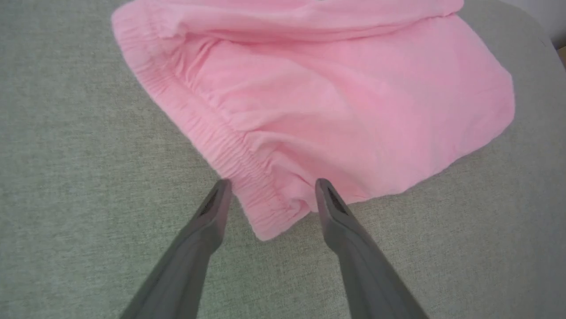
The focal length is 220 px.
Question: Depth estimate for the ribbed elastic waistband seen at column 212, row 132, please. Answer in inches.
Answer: About 4.9 in

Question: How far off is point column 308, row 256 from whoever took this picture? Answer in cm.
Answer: About 14.1 cm

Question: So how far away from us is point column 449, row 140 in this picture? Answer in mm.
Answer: About 176 mm

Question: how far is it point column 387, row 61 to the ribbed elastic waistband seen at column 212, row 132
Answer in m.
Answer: About 0.153 m

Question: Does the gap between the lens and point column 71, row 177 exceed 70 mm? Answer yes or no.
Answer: Yes

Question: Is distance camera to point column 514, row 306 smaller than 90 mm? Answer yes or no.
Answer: No

